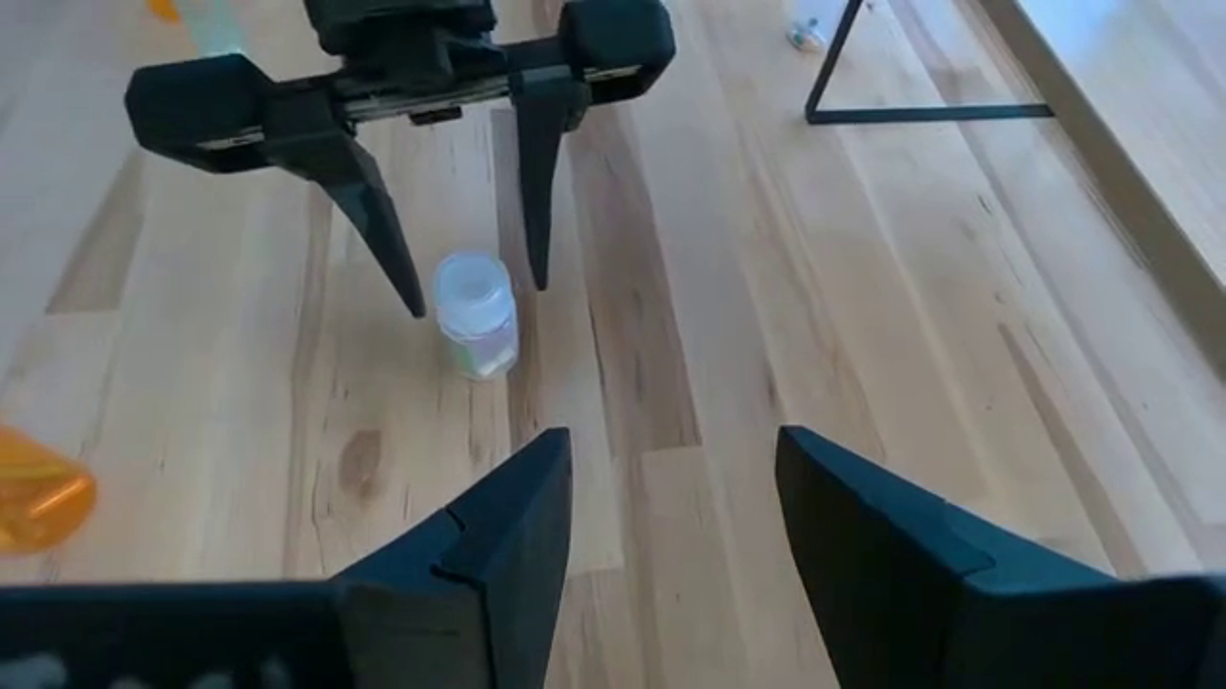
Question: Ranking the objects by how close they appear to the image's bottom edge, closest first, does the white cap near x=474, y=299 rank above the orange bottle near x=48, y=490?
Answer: No

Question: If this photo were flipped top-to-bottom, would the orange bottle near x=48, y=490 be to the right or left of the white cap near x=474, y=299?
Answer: Left

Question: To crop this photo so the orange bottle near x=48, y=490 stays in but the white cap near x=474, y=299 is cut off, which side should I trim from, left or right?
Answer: Right

